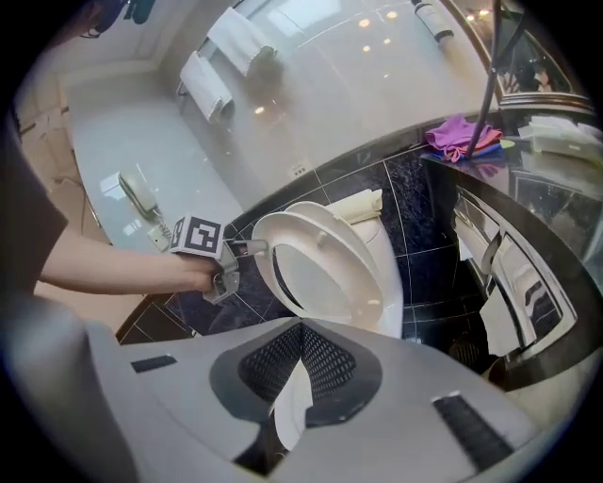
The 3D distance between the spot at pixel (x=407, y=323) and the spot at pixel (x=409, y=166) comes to 794 mm.
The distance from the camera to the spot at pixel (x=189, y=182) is 523 mm.
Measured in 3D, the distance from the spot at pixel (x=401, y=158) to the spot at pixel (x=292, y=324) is 528 mm.
